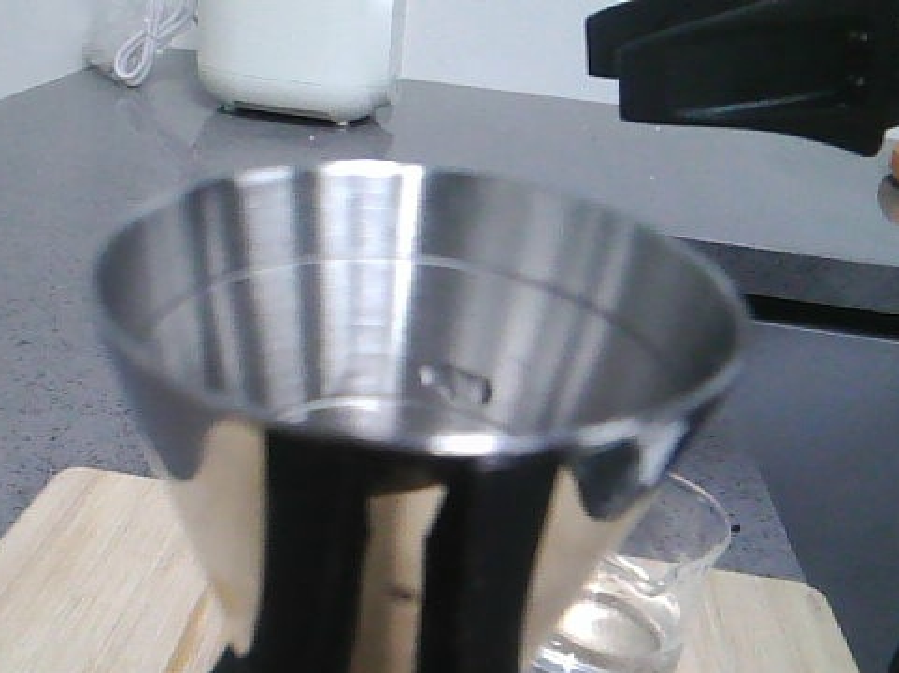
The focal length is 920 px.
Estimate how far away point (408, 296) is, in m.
0.118
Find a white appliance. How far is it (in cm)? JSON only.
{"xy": [298, 57], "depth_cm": 93.9}
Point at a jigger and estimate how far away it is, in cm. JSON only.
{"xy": [417, 384], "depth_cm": 12.2}
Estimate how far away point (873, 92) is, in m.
0.255
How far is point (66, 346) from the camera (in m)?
0.472
